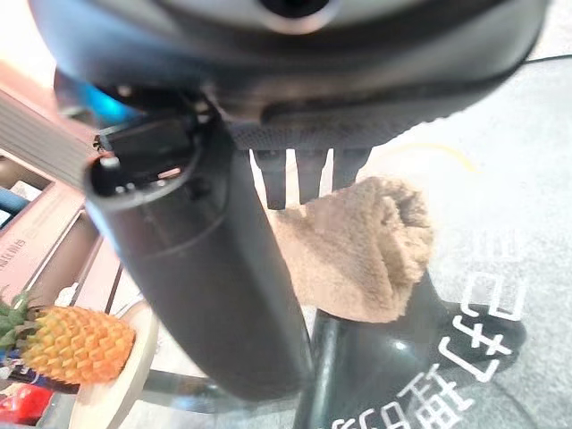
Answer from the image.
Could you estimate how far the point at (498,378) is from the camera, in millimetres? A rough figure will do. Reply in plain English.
The camera sees the point at (498,378) at a depth of 125mm.
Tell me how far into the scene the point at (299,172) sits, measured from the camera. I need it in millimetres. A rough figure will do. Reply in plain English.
In camera coordinates, the point at (299,172) has a depth of 113mm.
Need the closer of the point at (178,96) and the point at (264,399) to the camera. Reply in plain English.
Looking at the point at (178,96) and the point at (264,399), what sits nearer the lens is the point at (178,96).
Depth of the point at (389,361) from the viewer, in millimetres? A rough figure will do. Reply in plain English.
The camera sees the point at (389,361) at a depth of 164mm.
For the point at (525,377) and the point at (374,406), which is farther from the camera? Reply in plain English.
Between the point at (374,406) and the point at (525,377), the one that lies farther from the camera is the point at (374,406).
